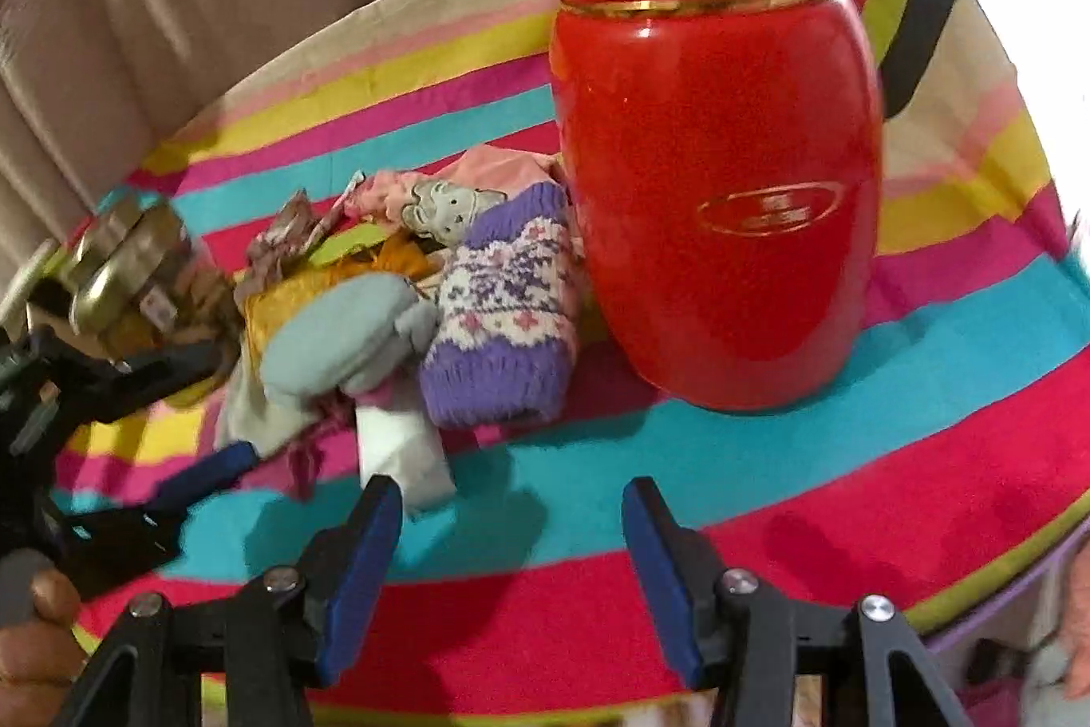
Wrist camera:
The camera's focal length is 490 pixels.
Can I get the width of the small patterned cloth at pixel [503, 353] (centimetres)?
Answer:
roughly 6.4 centimetres
